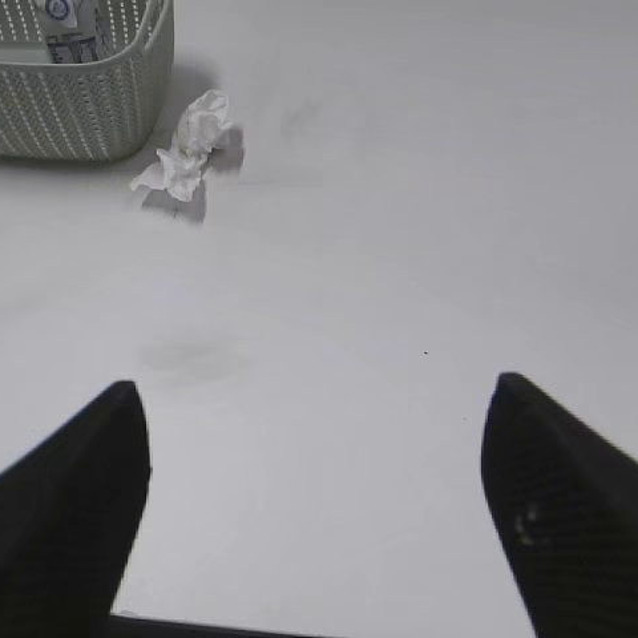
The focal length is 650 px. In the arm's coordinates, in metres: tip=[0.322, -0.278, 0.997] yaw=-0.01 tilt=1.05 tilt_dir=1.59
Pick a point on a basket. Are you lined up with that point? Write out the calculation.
Basket: at (44, 100)
Where the gripper would land if it went straight down: (334, 627)
Gap right in the picture ≈ -0.169 m
Gap up in the picture ≈ 0.285 m
Picture right, in the arm's axes = (cos(yaw), sin(yaw)) = (cos(-0.01), sin(-0.01)) = (1.000, -0.010)
Picture up, in the arm's axes = (-sin(yaw), cos(yaw)) = (0.010, 1.000)
Move = gap right · picture right + gap up · picture up = -0.169 · (1.000, -0.010) + 0.285 · (0.010, 1.000) = (-0.166, 0.287) m
Goal = tip + move = (0.322, -0.278) + (-0.166, 0.287) = (0.156, 0.009) m
Length of the move = √((-0.166)² + 0.287²) = 0.332 m
Lined up (within 0.02 m)? 0.332 ≥ 0.02, so no
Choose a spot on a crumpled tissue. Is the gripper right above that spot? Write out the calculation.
Crumpled tissue: at (185, 158)
Where the gripper would land if it went straight down: (334, 627)
Gap right in the picture ≈ -0.095 m
Gap up in the picture ≈ 0.291 m
Picture right, in the arm's axes = (cos(yaw), sin(yaw)) = (cos(-0.01), sin(-0.01)) = (1.000, -0.010)
Picture up, in the arm's axes = (-sin(yaw), cos(yaw)) = (0.010, 1.000)
Move = gap right · picture right + gap up · picture up = -0.095 · (1.000, -0.010) + 0.291 · (0.010, 1.000) = (-0.092, 0.292) m
Goal = tip + move = (0.322, -0.278) + (-0.092, 0.292) = (0.230, 0.014) m
Length of the move = √((-0.092)² + 0.292²) = 0.306 m
Lined up (within 0.02 m)? 0.306 ≥ 0.02, so no
